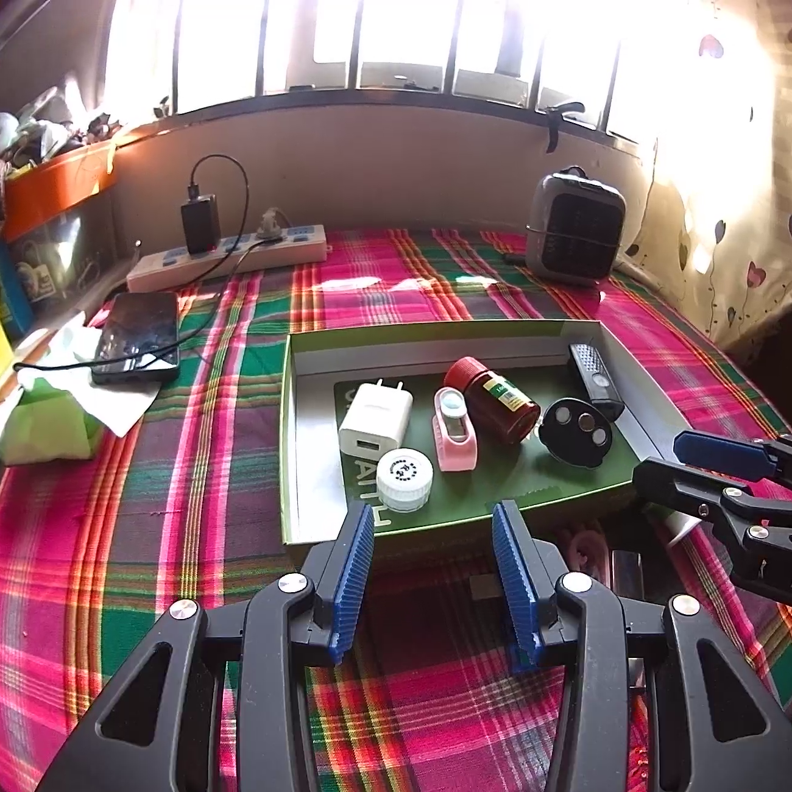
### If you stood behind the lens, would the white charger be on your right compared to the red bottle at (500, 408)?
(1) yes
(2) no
2

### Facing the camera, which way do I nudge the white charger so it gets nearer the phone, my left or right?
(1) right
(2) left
1

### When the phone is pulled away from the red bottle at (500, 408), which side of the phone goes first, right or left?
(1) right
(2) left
2

